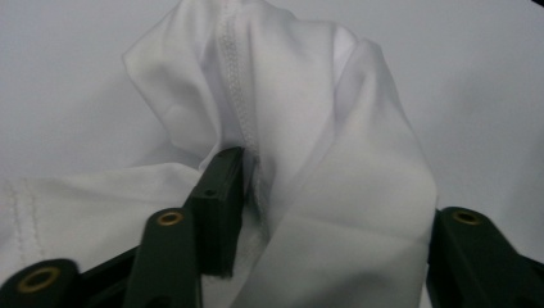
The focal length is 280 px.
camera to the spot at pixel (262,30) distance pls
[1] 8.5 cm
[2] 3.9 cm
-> 1
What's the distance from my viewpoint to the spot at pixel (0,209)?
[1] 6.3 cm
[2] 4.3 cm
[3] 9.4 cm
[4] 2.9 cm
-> 3
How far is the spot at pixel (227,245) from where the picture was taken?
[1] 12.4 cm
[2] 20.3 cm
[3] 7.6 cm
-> 3
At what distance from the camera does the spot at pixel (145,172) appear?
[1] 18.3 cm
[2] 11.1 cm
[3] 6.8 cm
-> 2
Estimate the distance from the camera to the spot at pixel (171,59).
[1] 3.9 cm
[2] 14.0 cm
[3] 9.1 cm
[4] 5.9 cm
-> 3
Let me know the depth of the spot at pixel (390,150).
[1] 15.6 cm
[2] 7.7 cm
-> 2
